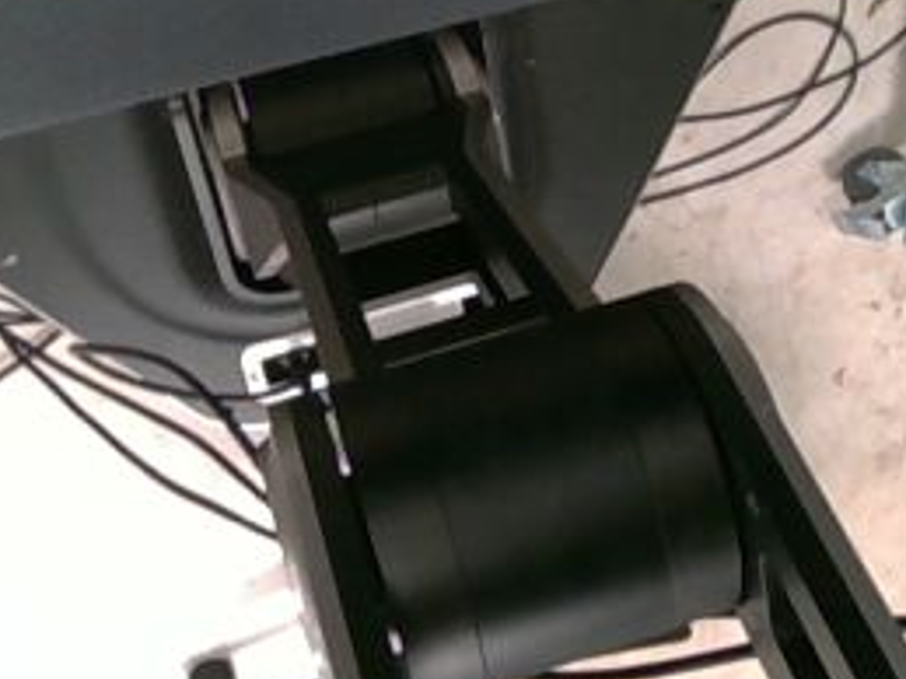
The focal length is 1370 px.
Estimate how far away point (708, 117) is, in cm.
130.0
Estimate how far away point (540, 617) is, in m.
0.454
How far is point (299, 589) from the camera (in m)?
0.444
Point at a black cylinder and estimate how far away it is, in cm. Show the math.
Location: (536, 467)
Opposite edges: (377, 548), (715, 446)
Apparent size = sqrt((715 - 377)^2 + (548 - 446)^2) = 353 px
Real size ≈ 11.8 cm
Depth = focal length * real size / apparent size = 1370 * 11.8 / 353 = 45.8 cm
